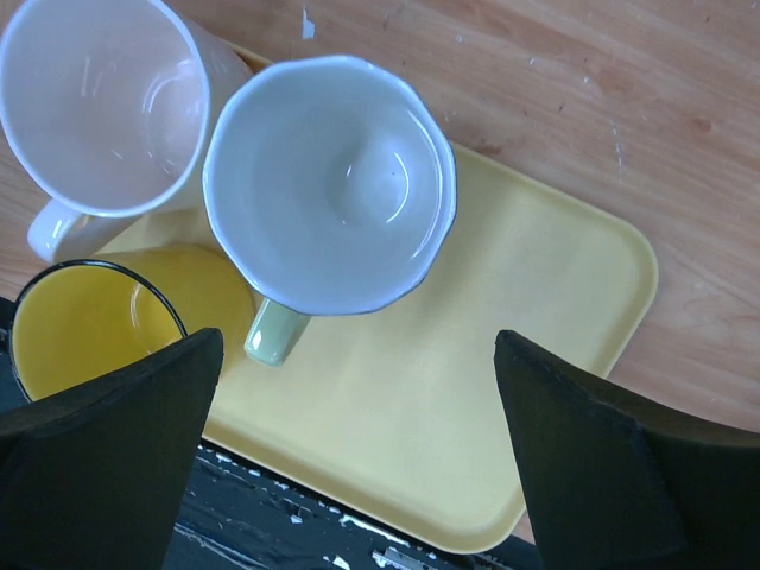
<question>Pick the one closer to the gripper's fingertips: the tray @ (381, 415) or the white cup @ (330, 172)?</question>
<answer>The white cup</answer>
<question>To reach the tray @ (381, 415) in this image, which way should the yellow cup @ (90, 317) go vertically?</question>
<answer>Down</answer>
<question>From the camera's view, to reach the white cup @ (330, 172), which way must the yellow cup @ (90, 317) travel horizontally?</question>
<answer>Right</answer>
